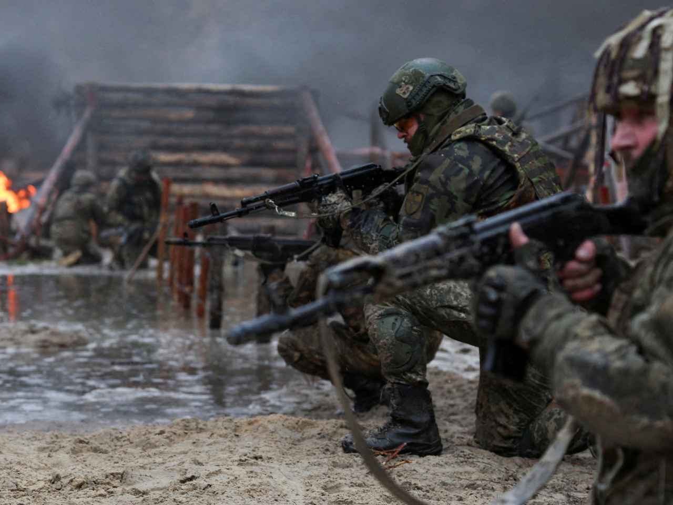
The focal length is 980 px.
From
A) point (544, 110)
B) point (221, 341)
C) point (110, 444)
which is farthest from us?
point (544, 110)

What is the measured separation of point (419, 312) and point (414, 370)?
0.97 ft

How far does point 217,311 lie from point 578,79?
19486mm

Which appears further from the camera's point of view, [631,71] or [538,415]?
[538,415]

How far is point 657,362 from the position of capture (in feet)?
6.54

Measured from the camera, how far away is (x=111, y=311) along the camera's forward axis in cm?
1108

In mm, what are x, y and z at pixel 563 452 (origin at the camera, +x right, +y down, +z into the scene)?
(588, 518, 2529)

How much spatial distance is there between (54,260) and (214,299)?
883cm

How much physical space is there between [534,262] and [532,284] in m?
0.25

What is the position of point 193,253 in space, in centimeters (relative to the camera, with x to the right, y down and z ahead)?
(-158, 1, 1082)

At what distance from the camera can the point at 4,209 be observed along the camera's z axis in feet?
57.4

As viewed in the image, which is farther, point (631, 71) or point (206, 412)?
point (206, 412)

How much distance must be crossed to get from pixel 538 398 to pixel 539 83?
77.3 ft

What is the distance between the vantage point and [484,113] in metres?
5.16

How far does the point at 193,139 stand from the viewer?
20.6 m

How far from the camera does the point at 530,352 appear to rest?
224 cm

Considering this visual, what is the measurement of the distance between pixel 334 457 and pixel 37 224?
1376 centimetres

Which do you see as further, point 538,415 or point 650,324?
point 538,415

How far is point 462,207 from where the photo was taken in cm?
474

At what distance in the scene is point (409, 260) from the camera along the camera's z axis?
2240 mm

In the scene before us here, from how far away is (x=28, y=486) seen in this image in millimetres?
4379

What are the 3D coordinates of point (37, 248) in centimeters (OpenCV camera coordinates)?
(-538, -7, 1766)

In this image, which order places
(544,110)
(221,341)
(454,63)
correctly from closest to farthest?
(221,341), (544,110), (454,63)
